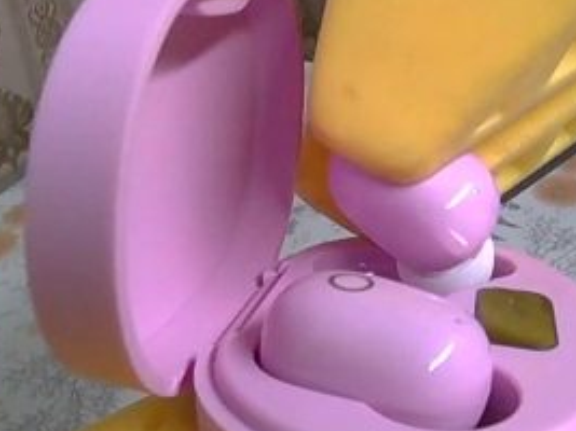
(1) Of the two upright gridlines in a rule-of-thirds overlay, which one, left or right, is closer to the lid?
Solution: left
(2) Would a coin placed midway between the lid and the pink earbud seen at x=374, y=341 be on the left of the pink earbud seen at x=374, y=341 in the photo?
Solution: yes
